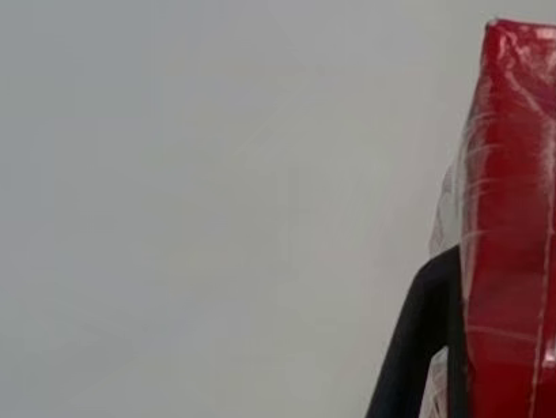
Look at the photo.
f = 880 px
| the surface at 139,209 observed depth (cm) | 19 |
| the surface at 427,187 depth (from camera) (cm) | 18 |
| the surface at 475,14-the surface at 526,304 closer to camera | surface at 526,304 |
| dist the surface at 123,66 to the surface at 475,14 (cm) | 8 |
